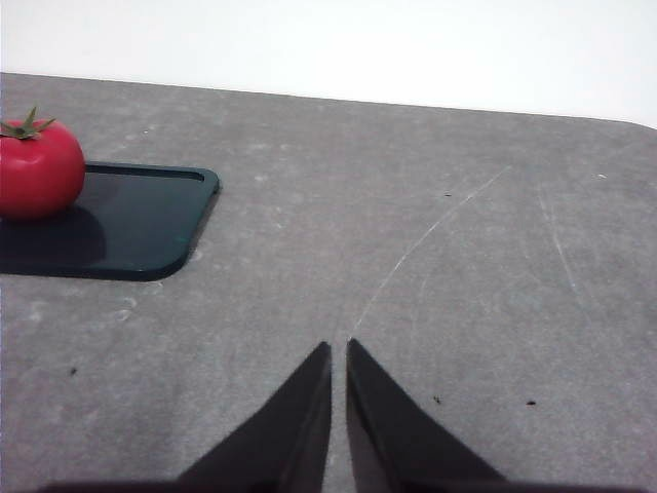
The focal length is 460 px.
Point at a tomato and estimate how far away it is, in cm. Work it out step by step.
Pixel: (42, 159)
Endpoints: (42, 120), (42, 217)
Apparent size = 217 - 120 = 97 px
Actual size ≈ 7.2 cm
Depth = focal length * actual size / apparent size = 460 * 7.2 / 97 = 34.1 cm
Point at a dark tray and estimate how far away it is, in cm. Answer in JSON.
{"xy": [128, 228], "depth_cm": 35.9}
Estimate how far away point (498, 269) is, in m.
0.360
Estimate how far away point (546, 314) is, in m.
0.320
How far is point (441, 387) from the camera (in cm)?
26.0
